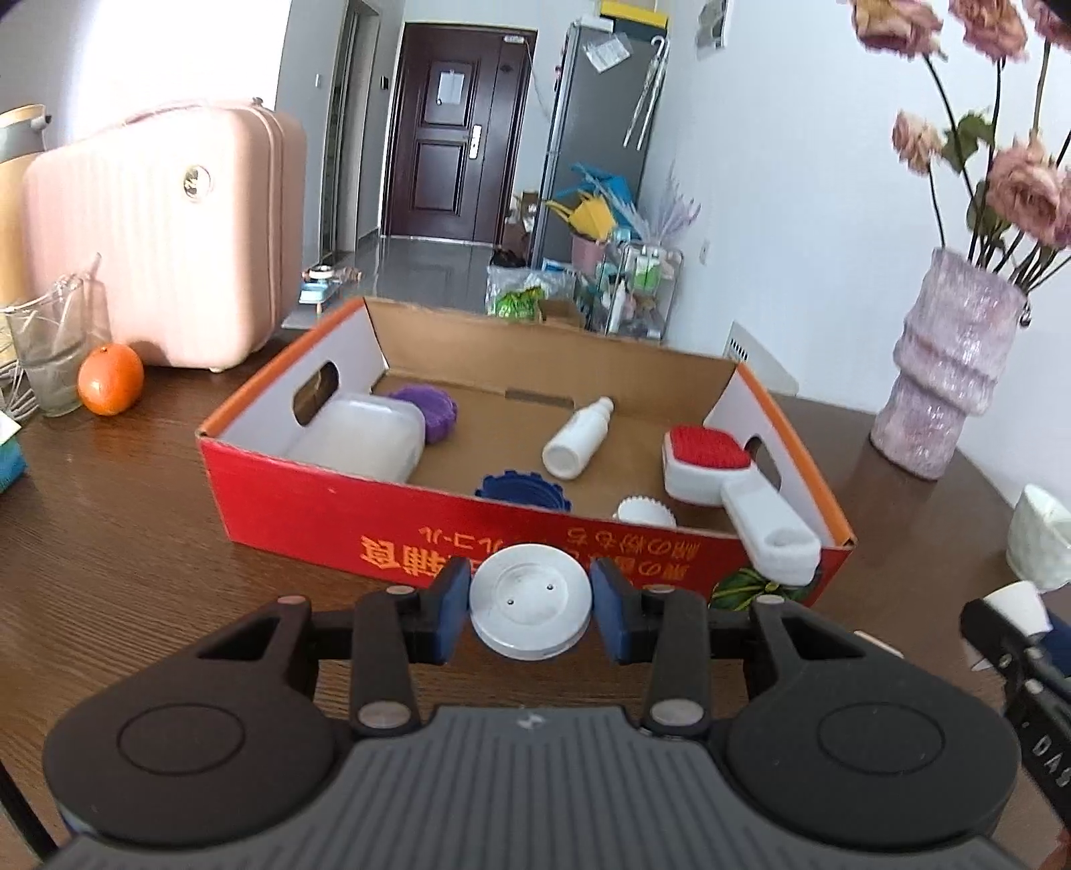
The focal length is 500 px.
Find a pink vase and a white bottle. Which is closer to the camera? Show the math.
Pink vase: pixel (948, 374), depth ≈ 37.4 cm
White bottle: pixel (578, 439), depth ≈ 33.7 cm
Comparison: 33.7 < 37.4
Answer: white bottle
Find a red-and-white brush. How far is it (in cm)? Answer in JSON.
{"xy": [730, 482], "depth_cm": 25.5}
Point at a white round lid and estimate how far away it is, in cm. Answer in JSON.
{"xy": [529, 603], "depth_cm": 14.1}
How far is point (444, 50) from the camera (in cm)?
333.8
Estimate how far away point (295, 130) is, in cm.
35.3
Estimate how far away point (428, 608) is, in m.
0.099
